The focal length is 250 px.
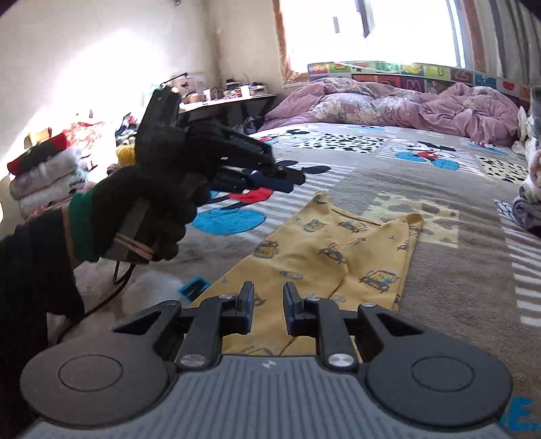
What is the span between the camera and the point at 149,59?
1.599 m

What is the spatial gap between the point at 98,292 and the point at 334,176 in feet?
1.341

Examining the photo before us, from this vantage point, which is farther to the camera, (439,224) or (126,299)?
(439,224)

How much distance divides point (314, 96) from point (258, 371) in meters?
1.601

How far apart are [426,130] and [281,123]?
2.602 feet

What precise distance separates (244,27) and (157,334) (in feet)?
7.665

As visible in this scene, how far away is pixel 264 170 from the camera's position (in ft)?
0.832

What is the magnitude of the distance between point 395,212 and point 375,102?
3.895ft

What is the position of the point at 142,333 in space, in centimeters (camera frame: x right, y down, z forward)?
(-4.2, 3.5, 7.2)

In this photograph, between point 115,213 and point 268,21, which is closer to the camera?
point 115,213

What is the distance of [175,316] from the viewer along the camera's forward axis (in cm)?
7.8

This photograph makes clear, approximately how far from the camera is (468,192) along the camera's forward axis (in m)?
0.346

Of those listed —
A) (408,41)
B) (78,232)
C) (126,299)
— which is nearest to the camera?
(78,232)

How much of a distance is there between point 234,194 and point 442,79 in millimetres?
1600

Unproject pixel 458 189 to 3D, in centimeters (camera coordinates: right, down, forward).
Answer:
(35.0, -7.1, 36.1)

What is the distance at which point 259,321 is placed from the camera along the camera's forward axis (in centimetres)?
18.0

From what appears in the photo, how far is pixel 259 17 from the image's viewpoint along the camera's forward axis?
1.518 m

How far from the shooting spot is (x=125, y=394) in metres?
0.039

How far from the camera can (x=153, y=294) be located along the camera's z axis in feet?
0.707

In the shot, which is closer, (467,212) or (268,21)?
(467,212)

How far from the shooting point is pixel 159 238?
21.1 centimetres

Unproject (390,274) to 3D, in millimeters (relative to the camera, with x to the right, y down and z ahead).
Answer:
(111, 41, 205)

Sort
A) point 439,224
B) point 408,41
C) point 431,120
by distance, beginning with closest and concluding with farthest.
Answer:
point 439,224 → point 431,120 → point 408,41
